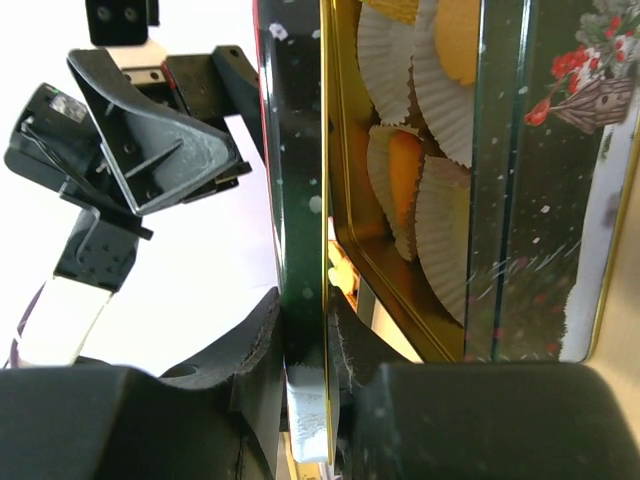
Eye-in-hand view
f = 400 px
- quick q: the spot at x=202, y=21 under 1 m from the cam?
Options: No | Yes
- Yes
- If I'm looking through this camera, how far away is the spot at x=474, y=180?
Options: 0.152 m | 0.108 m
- 0.108 m
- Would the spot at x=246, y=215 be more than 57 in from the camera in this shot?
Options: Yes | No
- No
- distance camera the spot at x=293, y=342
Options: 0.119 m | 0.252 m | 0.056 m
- 0.119 m
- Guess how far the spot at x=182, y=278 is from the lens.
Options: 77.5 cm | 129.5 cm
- 77.5 cm
